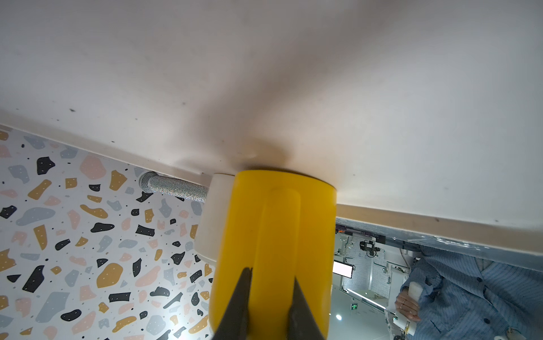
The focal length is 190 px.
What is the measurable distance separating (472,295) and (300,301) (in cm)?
99.4

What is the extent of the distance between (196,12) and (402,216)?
0.570 feet

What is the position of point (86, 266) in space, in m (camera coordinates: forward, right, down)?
(0.532, -0.504, 0.256)

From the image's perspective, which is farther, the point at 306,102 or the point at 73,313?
the point at 73,313

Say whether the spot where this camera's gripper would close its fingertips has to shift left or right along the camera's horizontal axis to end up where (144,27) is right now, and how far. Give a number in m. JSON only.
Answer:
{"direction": "left", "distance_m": 0.023}

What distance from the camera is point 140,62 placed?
0.047 m

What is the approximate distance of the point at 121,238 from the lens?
0.575 m

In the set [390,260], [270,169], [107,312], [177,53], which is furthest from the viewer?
[390,260]

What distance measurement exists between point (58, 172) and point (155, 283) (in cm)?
41.0

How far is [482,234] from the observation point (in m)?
0.114

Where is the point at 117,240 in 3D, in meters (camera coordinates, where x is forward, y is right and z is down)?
(0.570, -0.449, 0.202)

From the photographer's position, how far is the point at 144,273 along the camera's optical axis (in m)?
0.607

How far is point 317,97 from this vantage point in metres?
0.044

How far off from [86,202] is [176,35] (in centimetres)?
70.4

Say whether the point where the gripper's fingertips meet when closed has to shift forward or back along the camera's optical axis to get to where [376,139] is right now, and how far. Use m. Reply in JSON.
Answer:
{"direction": "back", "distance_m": 0.040}

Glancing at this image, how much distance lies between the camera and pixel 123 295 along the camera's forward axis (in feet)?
1.889

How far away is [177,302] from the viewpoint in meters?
0.659

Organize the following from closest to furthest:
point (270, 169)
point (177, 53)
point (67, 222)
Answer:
point (177, 53) < point (270, 169) < point (67, 222)

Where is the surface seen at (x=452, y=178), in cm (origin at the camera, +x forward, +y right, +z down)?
(6.8, 6.6, 0.4)

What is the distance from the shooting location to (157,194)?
631 millimetres

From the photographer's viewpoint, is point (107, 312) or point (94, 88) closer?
point (94, 88)

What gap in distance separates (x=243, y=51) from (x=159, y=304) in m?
0.819

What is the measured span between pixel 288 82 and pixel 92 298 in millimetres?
790

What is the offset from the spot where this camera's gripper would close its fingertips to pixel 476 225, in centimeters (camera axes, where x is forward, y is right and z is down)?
(2.2, 12.9, -1.8)

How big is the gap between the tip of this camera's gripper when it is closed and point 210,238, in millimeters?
100

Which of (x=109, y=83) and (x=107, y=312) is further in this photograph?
(x=107, y=312)

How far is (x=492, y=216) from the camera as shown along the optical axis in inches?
3.91
